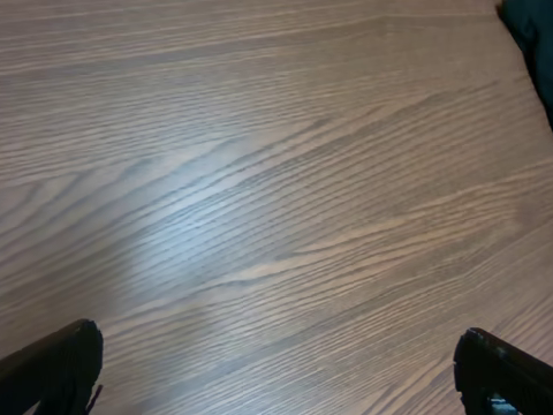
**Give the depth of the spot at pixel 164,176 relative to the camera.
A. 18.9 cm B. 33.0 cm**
B

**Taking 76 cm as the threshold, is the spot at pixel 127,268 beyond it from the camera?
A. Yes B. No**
B

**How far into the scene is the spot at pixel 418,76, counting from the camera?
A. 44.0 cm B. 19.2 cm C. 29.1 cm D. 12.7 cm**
A

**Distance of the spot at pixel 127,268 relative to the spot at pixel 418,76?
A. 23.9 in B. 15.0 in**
B

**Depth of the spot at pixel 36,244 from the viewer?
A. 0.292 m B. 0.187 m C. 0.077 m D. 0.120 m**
A

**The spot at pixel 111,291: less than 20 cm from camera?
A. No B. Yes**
A

